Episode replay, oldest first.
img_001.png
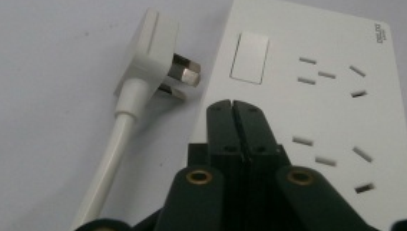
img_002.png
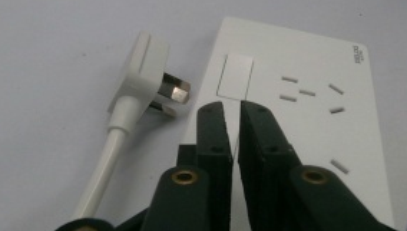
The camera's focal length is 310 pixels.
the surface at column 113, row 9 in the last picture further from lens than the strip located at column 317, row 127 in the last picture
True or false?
True
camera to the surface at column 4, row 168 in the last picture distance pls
14.1 centimetres
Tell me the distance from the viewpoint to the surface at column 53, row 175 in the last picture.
14.1 centimetres
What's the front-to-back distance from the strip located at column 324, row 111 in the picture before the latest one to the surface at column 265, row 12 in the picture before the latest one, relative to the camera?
3.2 centimetres
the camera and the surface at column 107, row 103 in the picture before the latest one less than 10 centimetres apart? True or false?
False
